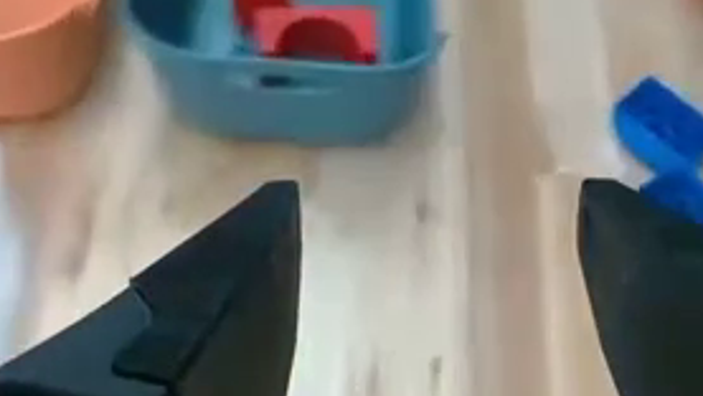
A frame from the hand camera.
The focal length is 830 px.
Q: After exchanging the two side halves of this picture, would the right half contain the blue block located at [668, 133]?
A: no
Q: Panning which way, right or left, would carry the blue block located at [668, 133] out of view before it ever reaches the centre?
A: left
